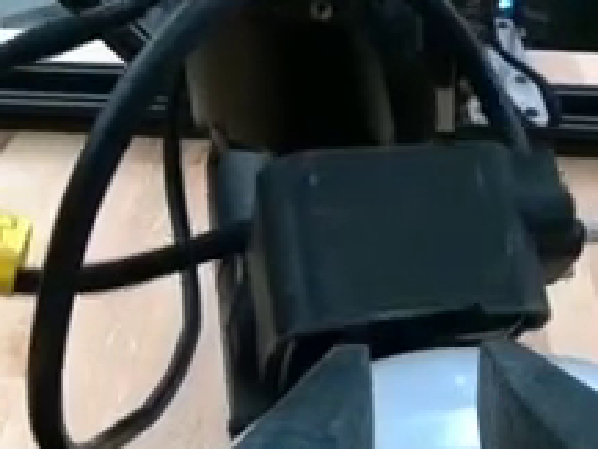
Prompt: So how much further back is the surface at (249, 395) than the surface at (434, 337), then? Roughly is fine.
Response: Along the optical axis, the surface at (249, 395) is offset behind the surface at (434, 337) by 4 cm.

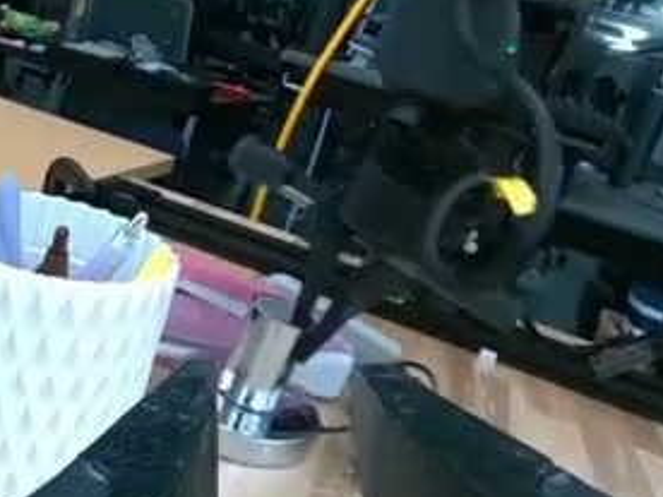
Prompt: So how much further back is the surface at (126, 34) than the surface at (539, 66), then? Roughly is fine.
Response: Along the optical axis, the surface at (126, 34) is offset behind the surface at (539, 66) by 187 cm.

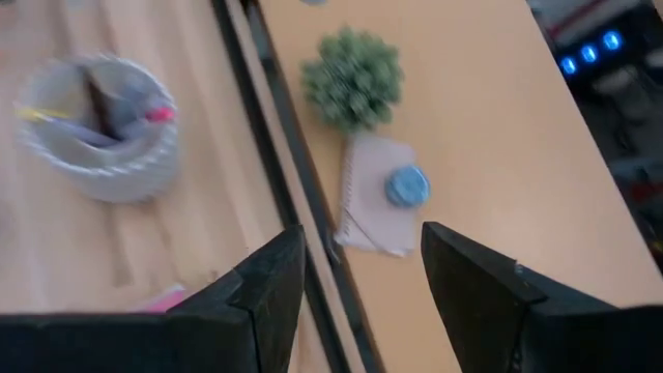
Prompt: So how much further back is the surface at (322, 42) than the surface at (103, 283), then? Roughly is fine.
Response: Along the optical axis, the surface at (322, 42) is offset behind the surface at (103, 283) by 8 cm.

